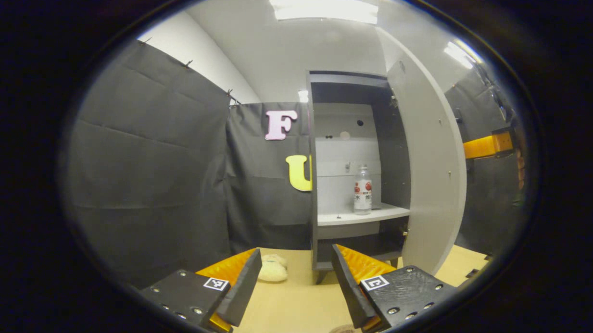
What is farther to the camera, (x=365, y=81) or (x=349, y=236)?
(x=349, y=236)

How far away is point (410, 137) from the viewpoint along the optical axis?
49.2 cm

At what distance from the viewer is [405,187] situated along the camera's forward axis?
55.2cm

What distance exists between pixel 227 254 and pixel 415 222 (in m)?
1.538

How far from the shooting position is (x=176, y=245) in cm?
70.1

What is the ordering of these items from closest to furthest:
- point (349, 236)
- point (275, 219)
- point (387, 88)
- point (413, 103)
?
point (413, 103) → point (387, 88) → point (349, 236) → point (275, 219)

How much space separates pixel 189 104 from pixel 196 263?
4.947 ft

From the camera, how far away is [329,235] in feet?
2.752

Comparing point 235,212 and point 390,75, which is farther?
point 235,212

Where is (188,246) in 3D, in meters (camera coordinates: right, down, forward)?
(-0.819, 0.692, 0.799)

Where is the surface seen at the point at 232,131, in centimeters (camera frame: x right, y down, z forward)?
(-71.1, -43.9, 156.1)

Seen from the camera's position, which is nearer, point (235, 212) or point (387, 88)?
point (387, 88)

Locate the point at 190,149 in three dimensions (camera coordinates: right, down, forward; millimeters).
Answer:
(-870, -166, 1040)

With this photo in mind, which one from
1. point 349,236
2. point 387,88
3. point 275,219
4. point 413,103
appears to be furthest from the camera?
point 275,219

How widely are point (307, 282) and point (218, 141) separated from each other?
1592 mm

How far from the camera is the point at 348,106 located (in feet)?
2.922

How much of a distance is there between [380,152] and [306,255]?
0.896 meters

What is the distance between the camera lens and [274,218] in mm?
1397

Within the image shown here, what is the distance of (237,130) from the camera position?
1.592 meters

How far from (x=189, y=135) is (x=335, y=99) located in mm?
1145

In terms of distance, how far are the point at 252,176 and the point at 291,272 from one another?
3.577 ft

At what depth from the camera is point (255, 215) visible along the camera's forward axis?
140.6 centimetres

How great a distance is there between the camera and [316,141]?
0.879 m
